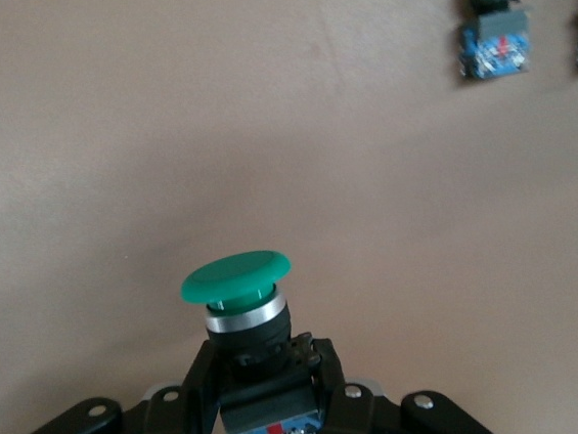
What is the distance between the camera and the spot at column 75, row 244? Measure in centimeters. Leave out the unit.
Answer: 30.6
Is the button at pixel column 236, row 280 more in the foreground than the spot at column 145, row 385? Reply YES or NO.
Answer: YES.
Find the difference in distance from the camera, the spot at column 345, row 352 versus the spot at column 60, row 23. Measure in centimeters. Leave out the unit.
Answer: 7.8
